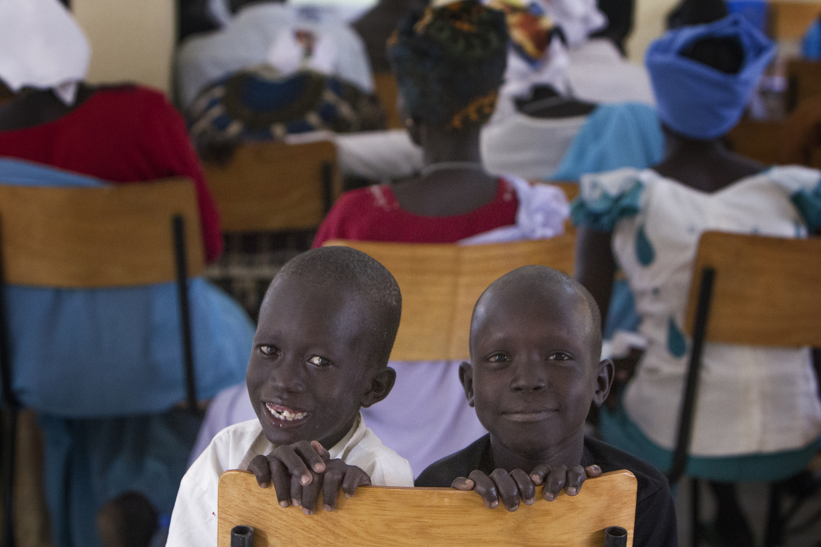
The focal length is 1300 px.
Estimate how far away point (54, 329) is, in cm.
251.5
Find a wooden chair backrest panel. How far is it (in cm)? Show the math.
Pixel: (453, 285)
Opposite edges: (404, 305), (574, 239)
Apparent span = √((574 - 404)² + (305 - 239)²) = 182 px
Physical span ≈ 29.6 cm
Distance from the camera = focal length · physical span / apparent span = 1300 · 29.6 / 182 = 211.4 cm
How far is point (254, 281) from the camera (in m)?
3.489
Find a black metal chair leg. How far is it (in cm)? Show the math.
Pixel: (692, 379)
Opposite edges: (676, 482), (710, 267)
Apparent span = √((710 - 676)² + (482 - 267)²) = 218 px
Physical span ≈ 40.2 cm
Distance from the camera = focal length · physical span / apparent span = 1300 · 40.2 / 218 = 239.7 cm
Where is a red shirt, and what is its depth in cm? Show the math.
Pixel: (406, 225)
Opposite edges: (322, 223), (514, 215)
Apparent span = √((514 - 322)² + (223 - 215)²) = 192 px
Physical span ≈ 34.1 cm
Distance from the camera = focal length · physical span / apparent span = 1300 · 34.1 / 192 = 230.9 cm
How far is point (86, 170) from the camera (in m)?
2.624
